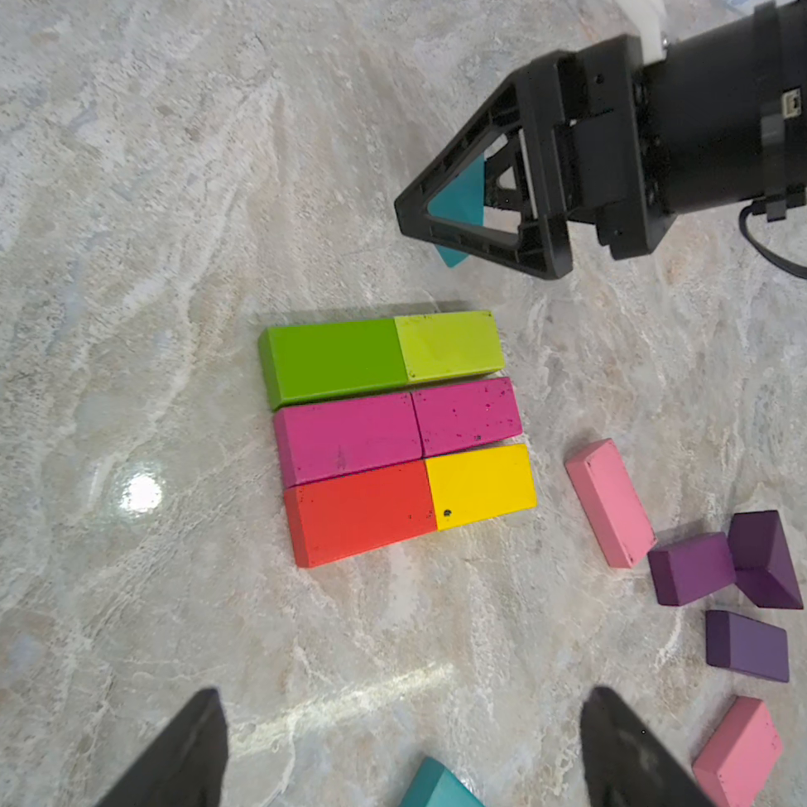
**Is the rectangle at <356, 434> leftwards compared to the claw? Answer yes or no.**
yes

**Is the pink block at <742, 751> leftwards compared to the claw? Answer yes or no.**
no

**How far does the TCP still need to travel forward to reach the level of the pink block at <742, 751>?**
5.0 inches

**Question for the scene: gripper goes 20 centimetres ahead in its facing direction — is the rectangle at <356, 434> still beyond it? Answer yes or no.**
no

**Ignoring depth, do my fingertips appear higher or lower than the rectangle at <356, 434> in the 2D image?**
lower

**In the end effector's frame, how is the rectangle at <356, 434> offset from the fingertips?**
left: 0.8 inches, down: 1.2 inches, forward: 5.4 inches

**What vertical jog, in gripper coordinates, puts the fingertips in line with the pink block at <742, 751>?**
down: 8.4 inches

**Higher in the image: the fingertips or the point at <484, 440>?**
the point at <484, 440>

